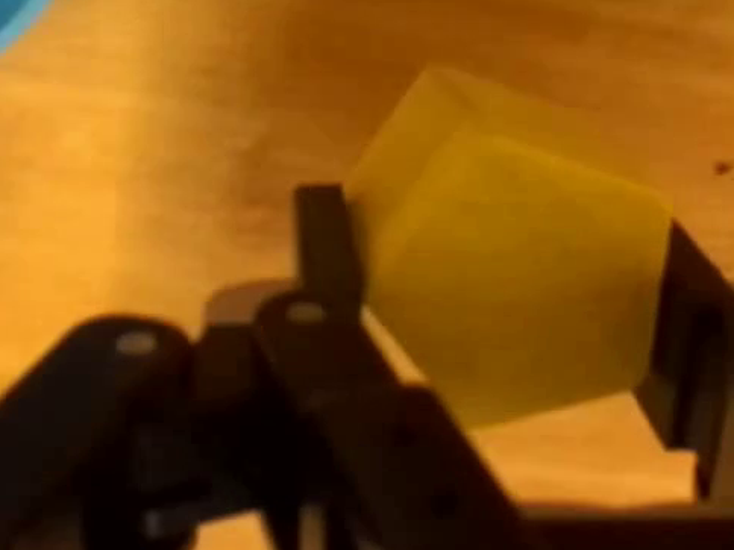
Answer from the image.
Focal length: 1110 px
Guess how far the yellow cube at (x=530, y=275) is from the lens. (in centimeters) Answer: 14.4 centimeters
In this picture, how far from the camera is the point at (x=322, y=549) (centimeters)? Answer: 10.4 centimeters
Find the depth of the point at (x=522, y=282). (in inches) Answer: 5.7 inches
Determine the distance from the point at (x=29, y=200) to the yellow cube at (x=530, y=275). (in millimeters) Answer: 158 millimeters
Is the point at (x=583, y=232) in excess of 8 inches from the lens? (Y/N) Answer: N
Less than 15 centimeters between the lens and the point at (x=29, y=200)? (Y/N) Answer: N
